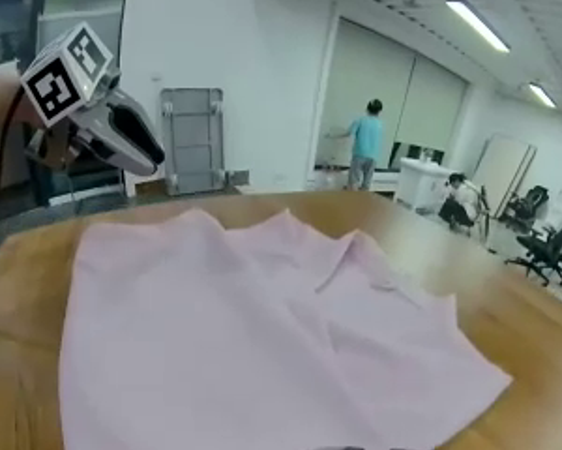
Question: From the camera's viewpoint, is the surface at (323,182) closer in than the surface at (531,246)? Yes or no?
Answer: no

Question: Nearer to camera: the surface at (403,315), or the surface at (482,297)? Tell me briefly.
Answer: Should be the surface at (403,315).

Question: Compute the depth of the surface at (546,214) in camera coordinates. I need it in m. Tell me briefly.
Answer: The depth is 4.25 metres.

Question: Can you measure the surface at (323,182) to the surface at (531,246) in m? Tell me briefly.
Answer: I'd say 2.99 metres.

